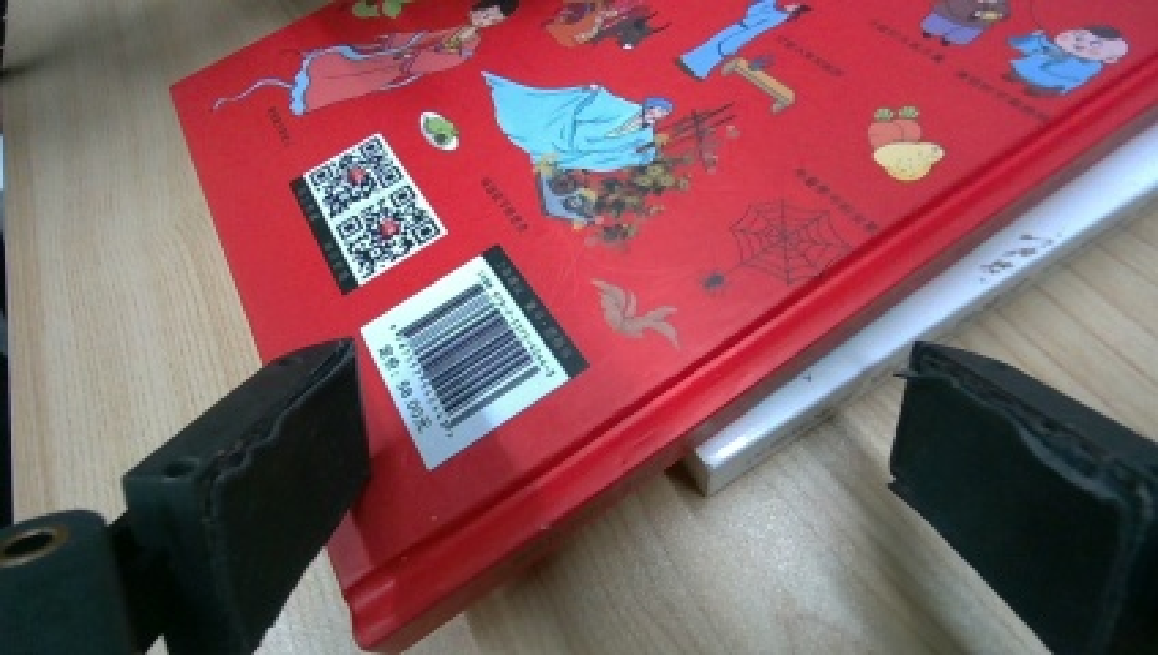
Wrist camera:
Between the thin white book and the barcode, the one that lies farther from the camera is the thin white book.
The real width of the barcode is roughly 2.9 cm.
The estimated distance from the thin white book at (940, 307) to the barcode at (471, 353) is 9.5 cm.
